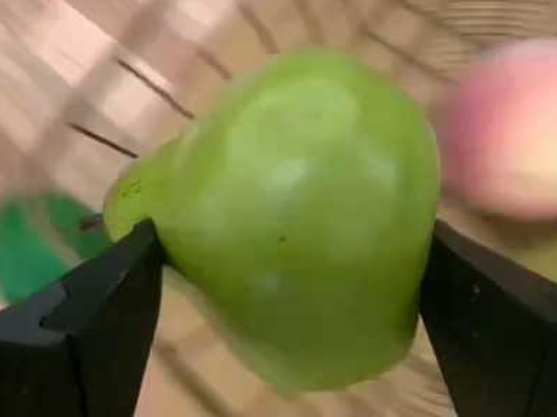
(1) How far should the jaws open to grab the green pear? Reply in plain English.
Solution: To grasp the green pear, the gripper must open about 2.3 in.
